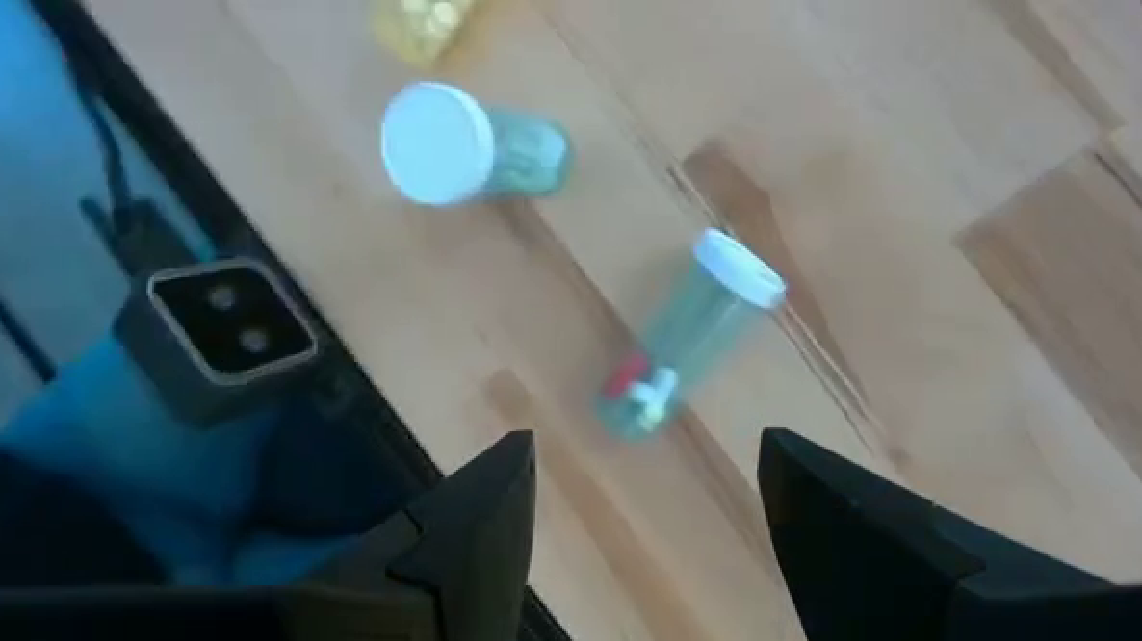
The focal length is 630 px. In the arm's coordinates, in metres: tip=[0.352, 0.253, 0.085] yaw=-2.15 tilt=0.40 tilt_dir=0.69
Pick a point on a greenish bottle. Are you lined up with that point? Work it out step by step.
Greenish bottle: at (686, 332)
Where the gripper would land: (740, 344)
Offset right in the picture ≈ -0.014 m
Offset up in the picture ≈ 0.005 m
Picture right, in the arm's axes = (cos(yaw), sin(yaw)) = (cos(-2.15), sin(-2.15)) = (-0.547, -0.837)
Picture up, in the arm's axes = (-sin(yaw), cos(yaw)) = (0.837, -0.547)
Move = offset right * picture right + offset up * picture up = -0.014 * (-0.547, -0.837) + 0.005 * (0.837, -0.547) = (0.012, 0.009) m
New position = tip + move = (0.352, 0.253) + (0.012, 0.009) = (0.364, 0.262) m
Distance to move = sqrt(0.012^2 + 0.009^2) = 0.015 m
Lined up (within 0.02 m)? 0.015 < 0.02, so yes
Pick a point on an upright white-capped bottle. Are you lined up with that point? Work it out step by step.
Upright white-capped bottle: at (467, 147)
Where the gripper would land: (740, 344)
Offset right in the picture ≈ -0.054 m
Offset up in the picture ≈ 0.055 m
Picture right, in the arm's axes = (cos(yaw), sin(yaw)) = (cos(-2.15), sin(-2.15)) = (-0.547, -0.837)
Picture up, in the arm's axes = (-sin(yaw), cos(yaw)) = (0.837, -0.547)
Move = offset right * picture right + offset up * picture up = -0.054 * (-0.547, -0.837) + 0.055 * (0.837, -0.547) = (0.076, 0.015) m
New position = tip + move = (0.352, 0.253) + (0.076, 0.015) = (0.428, 0.268) m
Distance to move = sqrt(0.076^2 + 0.015^2) = 0.077 m
Lined up (within 0.02 m)? 0.077 >= 0.02, so no
